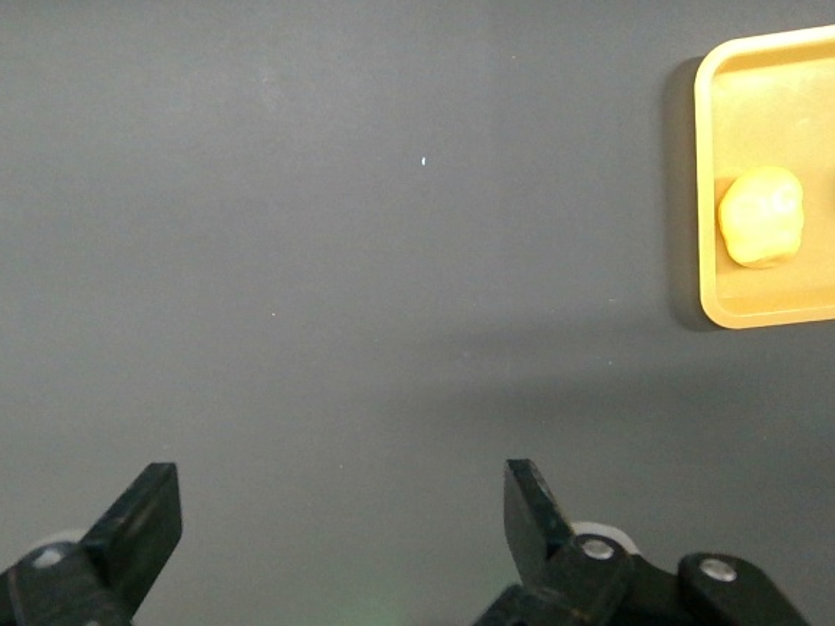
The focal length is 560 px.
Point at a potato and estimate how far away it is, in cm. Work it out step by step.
Position in the image: (762, 216)
Edge pixels: (761, 167), (761, 266)
Size in pixels = 266 - 167 = 99 px
Real size ≈ 9.0 cm
Depth = focal length * real size / size in pixels = 560 * 9.0 / 99 = 50.9 cm
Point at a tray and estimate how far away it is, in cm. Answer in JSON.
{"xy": [719, 94], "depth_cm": 51.5}
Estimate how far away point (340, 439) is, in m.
0.601
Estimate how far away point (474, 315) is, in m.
0.568
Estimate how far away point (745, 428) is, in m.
0.574
